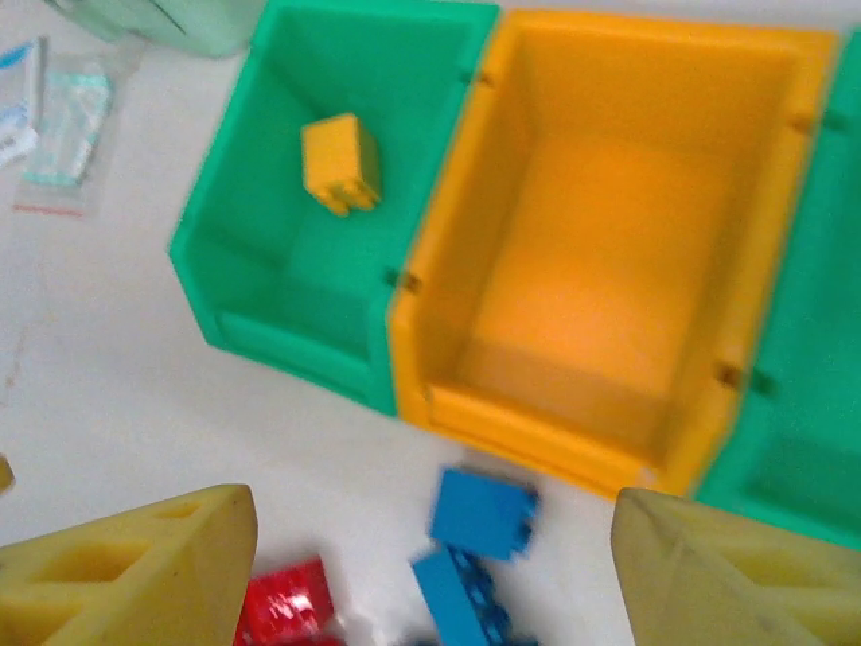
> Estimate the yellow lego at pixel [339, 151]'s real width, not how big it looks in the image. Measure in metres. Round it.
I'd put it at 0.04 metres.
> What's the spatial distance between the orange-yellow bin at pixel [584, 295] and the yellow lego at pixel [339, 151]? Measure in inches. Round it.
6 inches or so.
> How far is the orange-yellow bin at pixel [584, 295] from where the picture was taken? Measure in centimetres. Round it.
Roughly 26 centimetres from the viewpoint.
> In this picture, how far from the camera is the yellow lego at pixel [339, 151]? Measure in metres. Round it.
It's roughly 0.28 metres from the lens.
